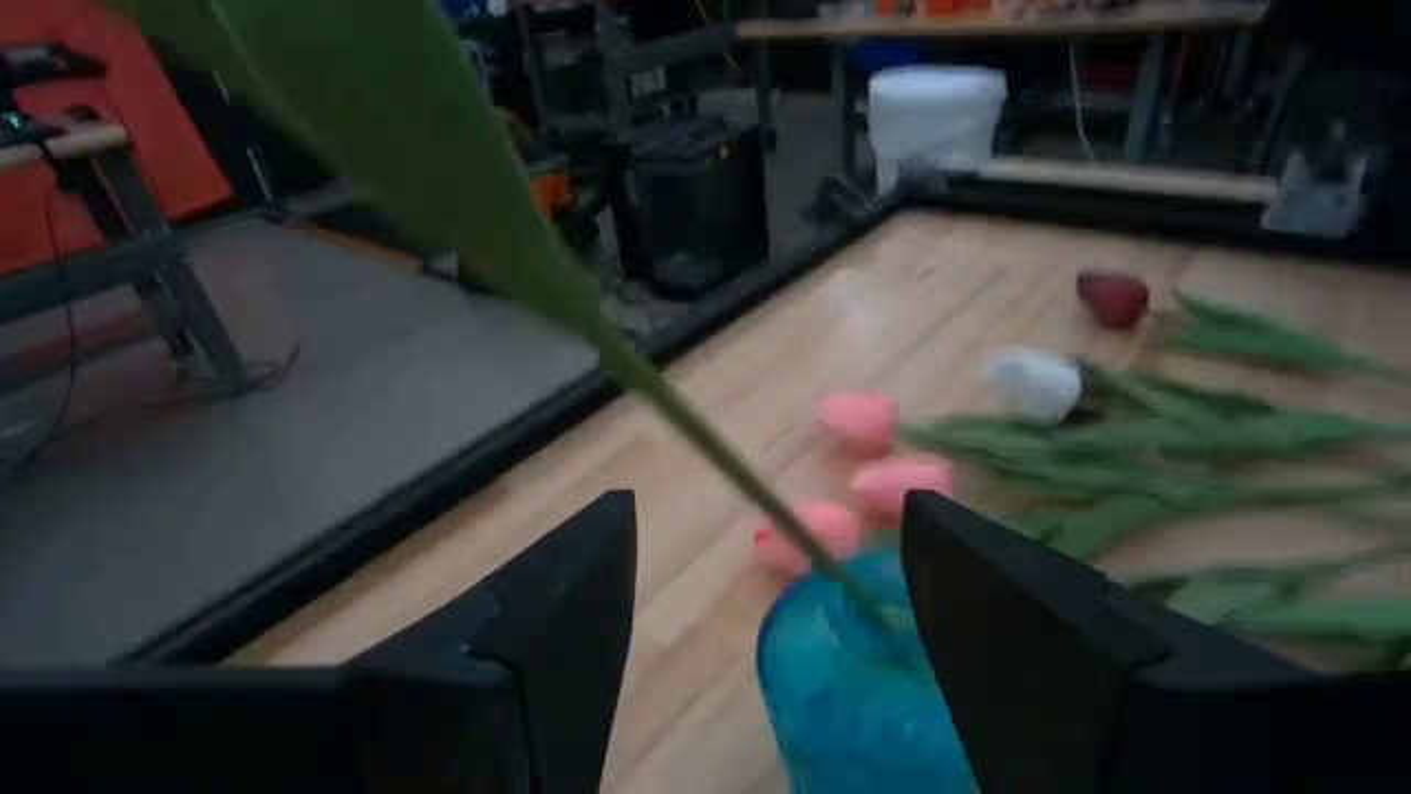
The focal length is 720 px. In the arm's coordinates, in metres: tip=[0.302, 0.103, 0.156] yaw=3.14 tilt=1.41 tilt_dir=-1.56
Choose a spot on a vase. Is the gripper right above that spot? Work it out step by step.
Vase: pixel (849, 662)
Spot straight below the gripper: below the picture
Offset right in the picture: about 0.019 m
Offset up in the picture: about 0.033 m
Picture right, in the arm's axes = (cos(yaw), sin(yaw)) = (cos(3.14), sin(3.14)) = (-1.000, 0.002)
Picture up, in the arm's axes = (-sin(yaw), cos(yaw)) = (-0.002, -1.000)
Move = offset right * picture right + offset up * picture up = 0.019 * (-1.000, 0.002) + 0.033 * (-0.002, -1.000) = (-0.019, -0.033) m
Goal = tip + move = (0.302, 0.103) + (-0.019, -0.033) = (0.283, 0.070) m
Distance to move = sqrt((-0.019)^2 + (-0.033)^2) = 0.038 m
Lined up (within 0.02 m)? 0.038 >= 0.02, so no
